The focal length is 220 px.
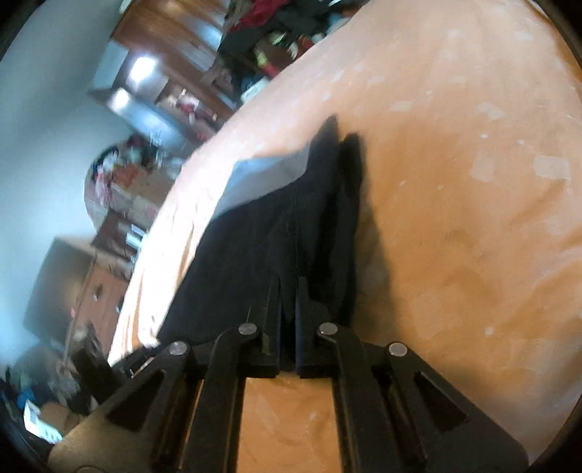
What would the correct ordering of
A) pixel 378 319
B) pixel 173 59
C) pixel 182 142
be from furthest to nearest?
pixel 182 142
pixel 173 59
pixel 378 319

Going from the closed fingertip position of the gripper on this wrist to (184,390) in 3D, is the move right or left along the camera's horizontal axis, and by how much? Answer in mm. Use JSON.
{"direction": "left", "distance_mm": 36}

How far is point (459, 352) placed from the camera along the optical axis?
0.292ft

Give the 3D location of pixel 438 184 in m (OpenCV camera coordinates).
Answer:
(0.123, -0.041, 0.153)

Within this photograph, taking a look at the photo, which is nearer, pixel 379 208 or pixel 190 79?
pixel 379 208

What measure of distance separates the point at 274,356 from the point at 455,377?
4.27 inches

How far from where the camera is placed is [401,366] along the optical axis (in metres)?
0.059

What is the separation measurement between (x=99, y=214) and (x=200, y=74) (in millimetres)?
1585

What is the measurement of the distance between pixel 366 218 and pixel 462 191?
3.50 inches

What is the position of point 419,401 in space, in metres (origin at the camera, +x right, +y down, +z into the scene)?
(0.038, 0.048, 0.044)

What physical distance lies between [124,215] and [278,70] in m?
1.717

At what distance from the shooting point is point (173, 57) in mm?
1425

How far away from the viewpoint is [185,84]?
1615 mm

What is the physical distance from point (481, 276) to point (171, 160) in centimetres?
255.5

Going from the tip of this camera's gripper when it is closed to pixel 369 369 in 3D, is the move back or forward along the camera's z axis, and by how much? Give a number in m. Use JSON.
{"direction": "back", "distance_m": 0.071}

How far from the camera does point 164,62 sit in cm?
141.8

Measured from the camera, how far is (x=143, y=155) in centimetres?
184.4

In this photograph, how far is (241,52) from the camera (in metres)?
1.141

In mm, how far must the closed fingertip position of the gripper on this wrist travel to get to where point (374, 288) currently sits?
67

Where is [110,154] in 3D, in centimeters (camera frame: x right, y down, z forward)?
(-171.1, -77.4, 155.4)

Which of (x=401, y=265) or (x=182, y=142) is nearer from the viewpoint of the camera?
(x=401, y=265)

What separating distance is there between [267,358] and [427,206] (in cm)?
15.8

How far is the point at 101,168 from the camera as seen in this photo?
56.28 inches

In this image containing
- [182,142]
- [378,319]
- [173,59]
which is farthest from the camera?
[182,142]

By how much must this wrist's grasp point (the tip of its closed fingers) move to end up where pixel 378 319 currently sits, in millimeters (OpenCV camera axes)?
(61, 22, 11)

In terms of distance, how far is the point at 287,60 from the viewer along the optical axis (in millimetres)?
1207

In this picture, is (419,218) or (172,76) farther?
(172,76)
